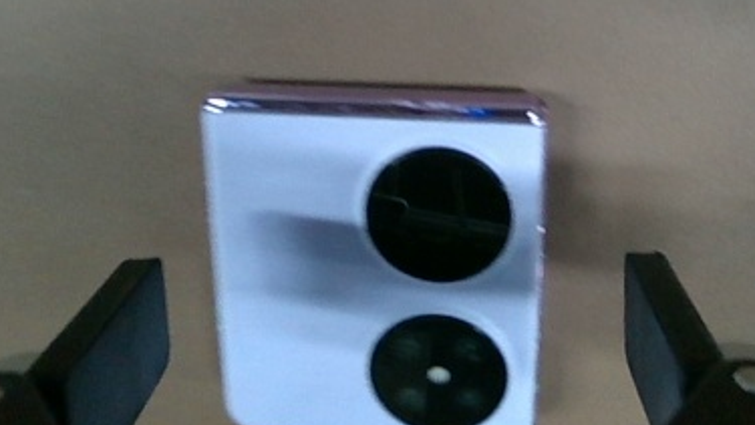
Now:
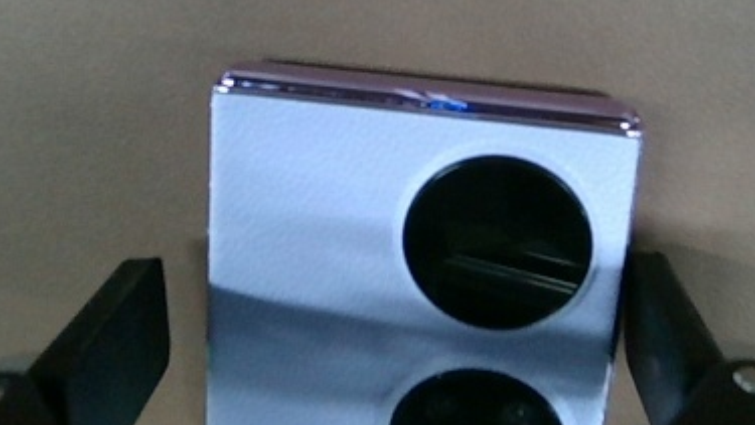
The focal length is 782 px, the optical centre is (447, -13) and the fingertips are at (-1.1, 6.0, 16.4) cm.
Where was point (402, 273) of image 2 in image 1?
[365, 242]
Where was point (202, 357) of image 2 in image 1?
[213, 323]
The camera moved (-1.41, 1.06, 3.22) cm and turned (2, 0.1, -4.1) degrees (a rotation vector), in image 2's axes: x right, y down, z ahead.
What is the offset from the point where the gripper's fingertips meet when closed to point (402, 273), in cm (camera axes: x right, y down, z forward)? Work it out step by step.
Match in image 1: (365, 242)
Lens distortion: small
Without the rotation = (365, 242) rotated by (-2, -0.1, 4.1) degrees = (343, 266)
Shift in x = 343 - 402 = -59 px
Pixels from centre = 343 - 447 = -104 px
Depth = (focal length * move right - pixels from centre * move ahead) / shift = (782 * (-1.41) - (-104) * 3.22) / (-59) = (-1102.62 - (-334.88)) / (-59) = -767.74 / (-59) = 13.0 cm
Right of the camera = (x - centre x) * depth / focal length = (402 - 447) * 13.0 / 782 = -0.7 cm
Down from the camera = (y - centre y) * depth / focal length = (273 - (-13)) * 13.0 / 782 = 4.8 cm
From the fingertips = (right, down, depth) - fingertips = (-0.7, 4.8, 13.0) - (-1.1, 6.0, 16.4) = (0.4, -1.2, -3.4) cm
Would closing now pinch that exact spot? maybe
